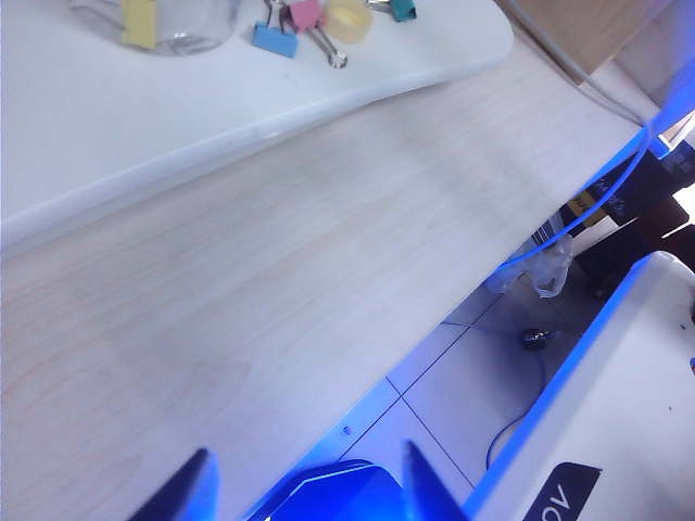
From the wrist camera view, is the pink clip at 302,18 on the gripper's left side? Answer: yes
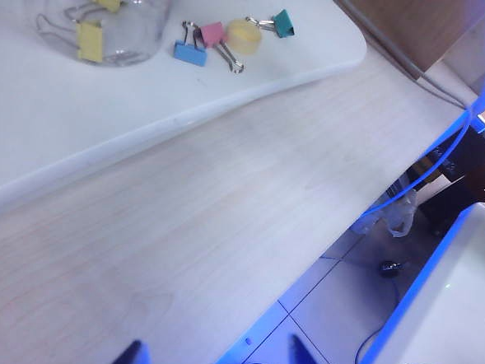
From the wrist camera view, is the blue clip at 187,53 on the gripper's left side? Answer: yes
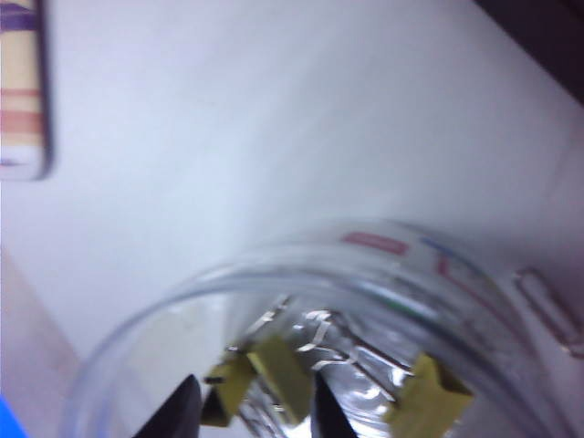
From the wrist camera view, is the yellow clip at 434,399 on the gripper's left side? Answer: no
